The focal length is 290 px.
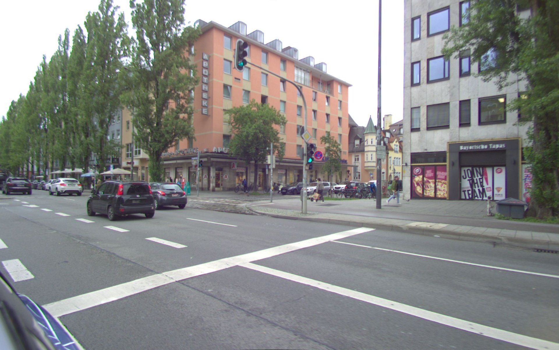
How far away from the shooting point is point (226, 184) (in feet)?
113

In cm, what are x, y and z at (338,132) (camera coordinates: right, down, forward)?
(1111, -713, 5101)

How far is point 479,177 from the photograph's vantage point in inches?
759

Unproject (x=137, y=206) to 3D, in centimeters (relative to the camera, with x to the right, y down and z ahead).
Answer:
(-485, 111, 1024)

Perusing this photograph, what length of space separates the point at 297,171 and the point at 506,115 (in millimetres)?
27830

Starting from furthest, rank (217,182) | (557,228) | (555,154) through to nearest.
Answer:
(217,182)
(555,154)
(557,228)

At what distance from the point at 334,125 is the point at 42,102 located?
215ft

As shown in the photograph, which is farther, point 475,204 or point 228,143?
point 228,143

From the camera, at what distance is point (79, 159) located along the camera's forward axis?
4619cm

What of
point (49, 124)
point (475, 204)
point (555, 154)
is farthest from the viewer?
point (49, 124)

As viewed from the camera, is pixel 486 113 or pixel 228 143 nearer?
pixel 486 113

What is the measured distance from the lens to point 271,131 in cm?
2726

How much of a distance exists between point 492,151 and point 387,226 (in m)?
13.9

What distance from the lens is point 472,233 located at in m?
8.13

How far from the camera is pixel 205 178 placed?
1359 inches

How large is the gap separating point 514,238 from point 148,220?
1145 cm

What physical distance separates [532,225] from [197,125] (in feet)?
104

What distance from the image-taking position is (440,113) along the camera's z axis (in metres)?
20.5

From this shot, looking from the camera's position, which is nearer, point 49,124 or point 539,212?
point 539,212

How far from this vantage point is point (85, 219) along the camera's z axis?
1154 cm

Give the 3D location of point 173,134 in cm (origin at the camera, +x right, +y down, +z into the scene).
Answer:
(-1025, -391, 2932)

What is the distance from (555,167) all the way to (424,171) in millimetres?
10143

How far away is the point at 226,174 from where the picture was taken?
34.5 metres
